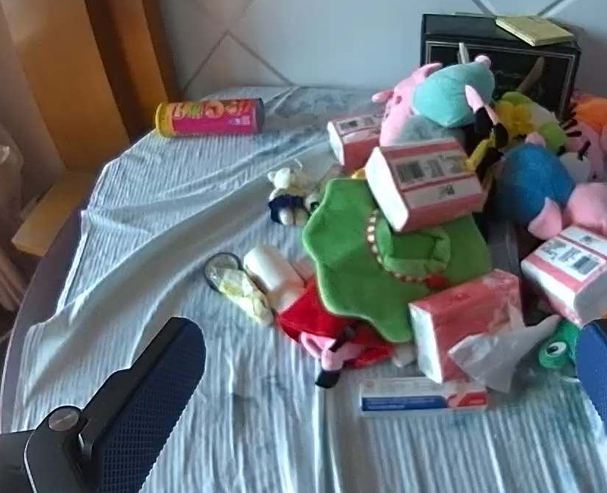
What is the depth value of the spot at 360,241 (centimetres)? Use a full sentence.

In camera coordinates, the spot at 360,241 has a depth of 48.5 cm.

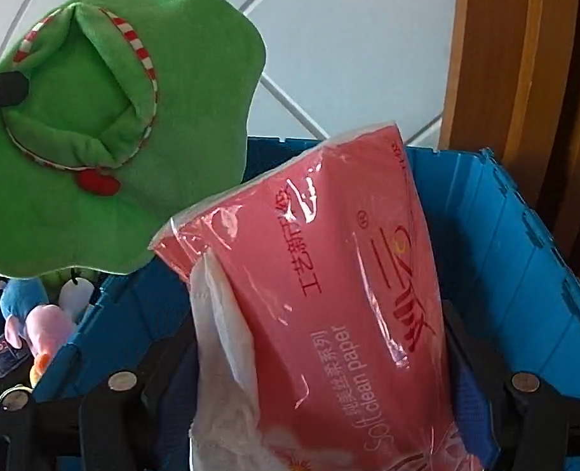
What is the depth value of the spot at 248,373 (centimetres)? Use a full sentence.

In camera coordinates, the spot at 248,373 has a depth of 9.4 cm.

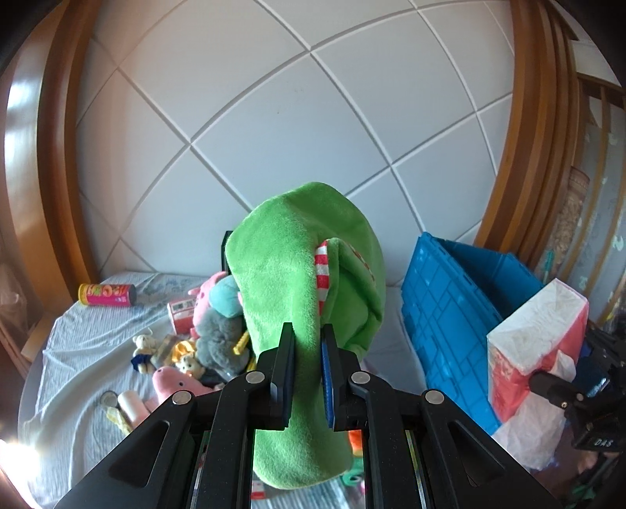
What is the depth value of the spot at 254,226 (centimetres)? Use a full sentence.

In camera coordinates, the spot at 254,226 has a depth of 15.2 cm.

